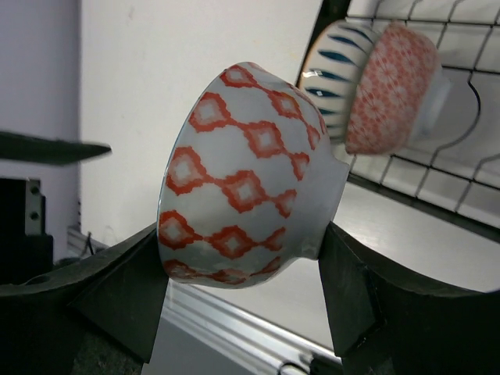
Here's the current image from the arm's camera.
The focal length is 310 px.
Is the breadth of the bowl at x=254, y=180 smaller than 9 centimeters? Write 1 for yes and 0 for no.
1
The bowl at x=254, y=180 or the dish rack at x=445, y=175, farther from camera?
The dish rack
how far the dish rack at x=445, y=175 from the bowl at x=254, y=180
260 millimeters
